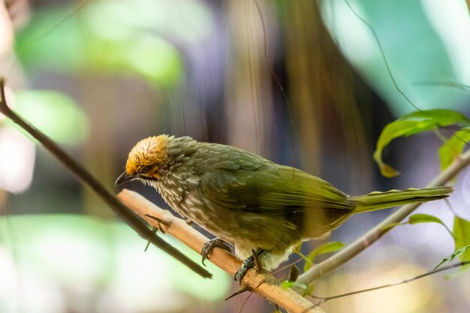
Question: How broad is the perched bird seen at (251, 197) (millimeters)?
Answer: 102 millimeters

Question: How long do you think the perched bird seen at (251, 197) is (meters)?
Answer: 0.266 meters

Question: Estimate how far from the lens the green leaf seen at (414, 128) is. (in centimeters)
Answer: 58.8 centimeters

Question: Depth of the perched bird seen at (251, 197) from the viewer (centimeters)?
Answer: 67.4 centimeters

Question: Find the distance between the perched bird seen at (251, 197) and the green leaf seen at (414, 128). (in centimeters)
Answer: 15.4 centimeters

